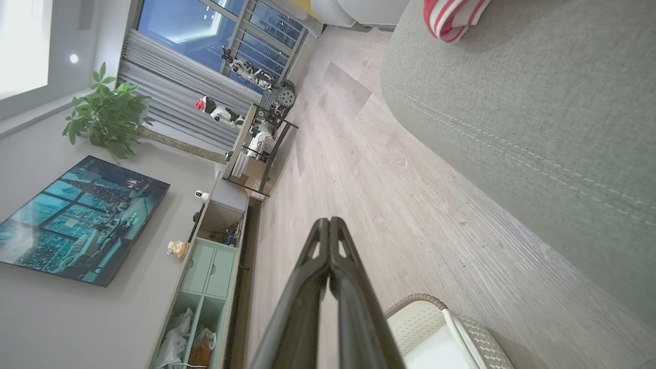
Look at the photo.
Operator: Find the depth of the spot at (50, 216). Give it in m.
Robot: 1.75 meters
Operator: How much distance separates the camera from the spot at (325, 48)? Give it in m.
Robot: 2.65 meters
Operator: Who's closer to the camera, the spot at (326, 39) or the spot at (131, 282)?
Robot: the spot at (131, 282)
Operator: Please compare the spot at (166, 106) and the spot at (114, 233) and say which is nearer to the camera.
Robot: the spot at (114, 233)
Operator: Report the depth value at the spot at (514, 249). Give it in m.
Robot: 0.47 meters
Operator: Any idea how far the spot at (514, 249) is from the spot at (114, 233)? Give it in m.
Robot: 2.42 meters
